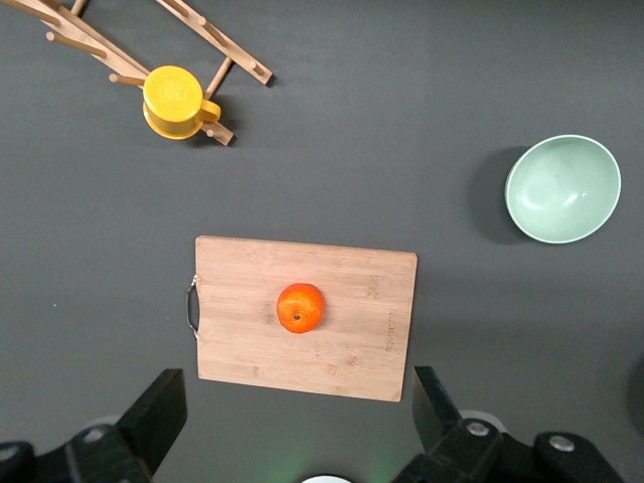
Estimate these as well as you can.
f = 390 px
- depth reading for the surface at (392, 107): 0.534 metres
- distance camera to the surface at (534, 183): 0.528 metres
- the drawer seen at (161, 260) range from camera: no drawer in view
